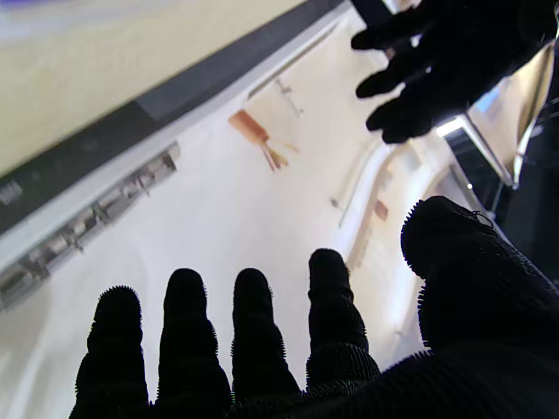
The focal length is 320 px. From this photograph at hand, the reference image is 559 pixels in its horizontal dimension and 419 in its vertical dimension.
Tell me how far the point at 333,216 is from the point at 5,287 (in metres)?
0.550

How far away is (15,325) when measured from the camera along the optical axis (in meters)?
0.370

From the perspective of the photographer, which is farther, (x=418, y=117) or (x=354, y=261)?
(x=354, y=261)

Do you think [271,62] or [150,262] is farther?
[271,62]

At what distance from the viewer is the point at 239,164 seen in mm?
605

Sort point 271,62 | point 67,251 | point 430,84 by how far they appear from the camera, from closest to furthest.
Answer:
point 430,84, point 67,251, point 271,62

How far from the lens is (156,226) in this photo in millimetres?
482

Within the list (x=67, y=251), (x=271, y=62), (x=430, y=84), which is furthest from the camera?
(x=271, y=62)

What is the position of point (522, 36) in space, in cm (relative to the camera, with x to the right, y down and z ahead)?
(15.8, -11.2, 20.4)

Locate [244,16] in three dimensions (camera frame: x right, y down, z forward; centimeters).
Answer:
(-6.2, -34.8, 57.3)

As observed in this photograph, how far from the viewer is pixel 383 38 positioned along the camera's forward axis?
284mm

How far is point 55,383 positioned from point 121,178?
27.6 cm

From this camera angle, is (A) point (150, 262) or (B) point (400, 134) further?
(A) point (150, 262)

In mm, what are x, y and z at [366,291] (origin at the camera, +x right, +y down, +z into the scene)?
(184, 173, 672)

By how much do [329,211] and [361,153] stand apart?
0.224 meters

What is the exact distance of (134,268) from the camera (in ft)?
1.476

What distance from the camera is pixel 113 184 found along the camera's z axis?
471mm

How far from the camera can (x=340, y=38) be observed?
0.862 m

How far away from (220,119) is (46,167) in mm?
302

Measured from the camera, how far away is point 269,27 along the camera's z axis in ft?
2.446

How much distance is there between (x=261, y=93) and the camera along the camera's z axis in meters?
0.701

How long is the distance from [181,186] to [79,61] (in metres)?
0.231

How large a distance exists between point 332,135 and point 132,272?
1.785 ft
